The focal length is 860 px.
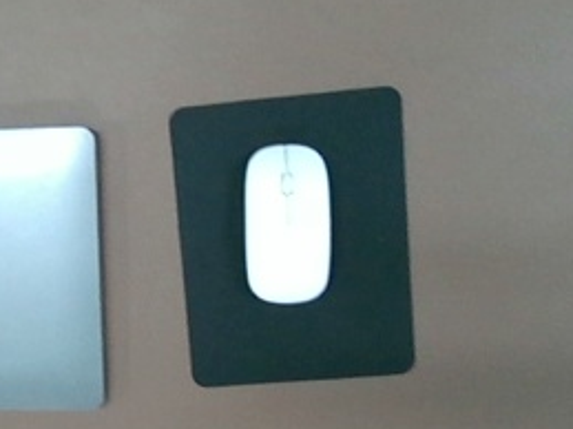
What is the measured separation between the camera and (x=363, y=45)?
2.075 ft

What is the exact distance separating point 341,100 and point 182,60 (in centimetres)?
11.7

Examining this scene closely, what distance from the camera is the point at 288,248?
2.014 feet

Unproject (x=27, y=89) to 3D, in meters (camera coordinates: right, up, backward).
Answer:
(-0.189, 0.092, -0.615)

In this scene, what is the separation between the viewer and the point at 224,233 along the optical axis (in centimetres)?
63.4

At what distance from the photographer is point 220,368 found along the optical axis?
0.643 m

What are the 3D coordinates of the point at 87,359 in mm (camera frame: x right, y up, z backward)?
(-149, -109, -625)

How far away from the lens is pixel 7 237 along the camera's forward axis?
61.2 centimetres

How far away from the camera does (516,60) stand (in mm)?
641

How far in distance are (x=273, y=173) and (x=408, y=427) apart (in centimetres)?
21.9

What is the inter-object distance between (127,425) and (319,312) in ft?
0.557

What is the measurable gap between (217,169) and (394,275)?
0.493 feet

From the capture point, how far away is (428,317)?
2.139 ft

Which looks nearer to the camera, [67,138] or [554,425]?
[67,138]

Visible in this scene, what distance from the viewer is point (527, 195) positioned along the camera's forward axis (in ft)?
2.132

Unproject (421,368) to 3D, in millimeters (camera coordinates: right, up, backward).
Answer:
(97, -115, -654)

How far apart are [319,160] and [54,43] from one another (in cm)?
20.9

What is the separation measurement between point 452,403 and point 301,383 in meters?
0.112

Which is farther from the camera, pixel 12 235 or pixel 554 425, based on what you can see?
pixel 554 425

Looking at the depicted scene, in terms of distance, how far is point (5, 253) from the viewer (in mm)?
613
